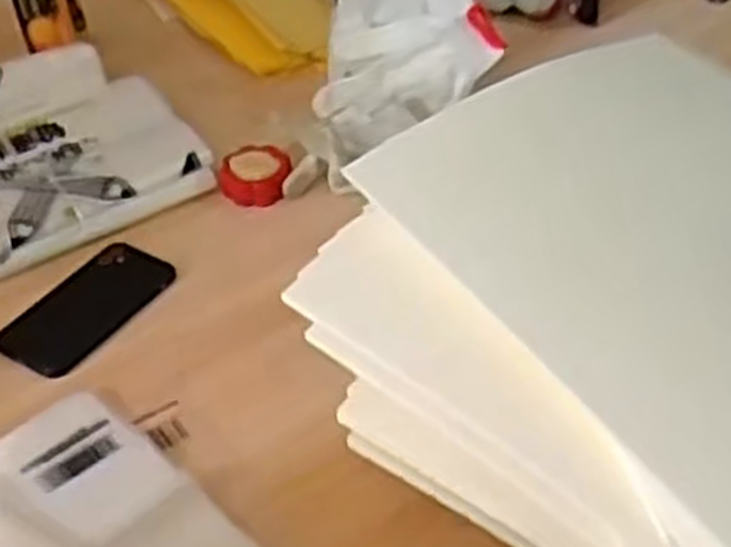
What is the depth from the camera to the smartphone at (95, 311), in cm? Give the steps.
Opposite edges: (18, 364), (156, 256)
True span parallel to the image plane ≈ 14.7 cm
Span in pixels = √((156 − 18)² + (364 − 256)²) = 175 px
Focal length ≈ 1040 px
Distance = focal length × true span / span in pixels = 1040 × 14.7 / 175 = 87.4 cm
